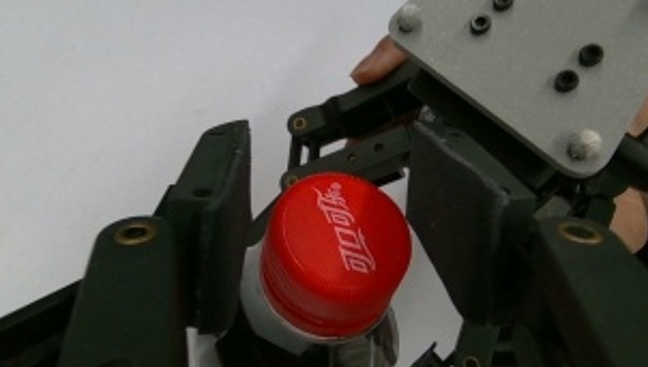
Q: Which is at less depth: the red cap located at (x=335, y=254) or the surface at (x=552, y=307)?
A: Should be the surface at (x=552, y=307).
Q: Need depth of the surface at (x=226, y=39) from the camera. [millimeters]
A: Close to 386 mm.
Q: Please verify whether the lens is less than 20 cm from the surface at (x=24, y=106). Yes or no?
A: no
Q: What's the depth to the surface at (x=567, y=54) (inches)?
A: 5.1 in from the camera.
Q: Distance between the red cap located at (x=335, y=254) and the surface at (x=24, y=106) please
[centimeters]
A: Approximately 30.9 cm.
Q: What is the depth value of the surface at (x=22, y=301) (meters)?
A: Close to 0.251 m.
